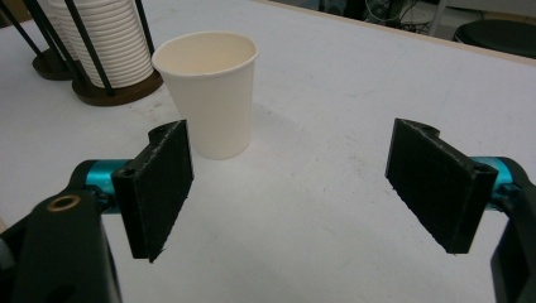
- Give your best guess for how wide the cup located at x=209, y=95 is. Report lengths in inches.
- 2.5 inches
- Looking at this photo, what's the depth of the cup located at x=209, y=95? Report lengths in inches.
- 7.5 inches
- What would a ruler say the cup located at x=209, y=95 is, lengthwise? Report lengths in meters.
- 0.103 meters
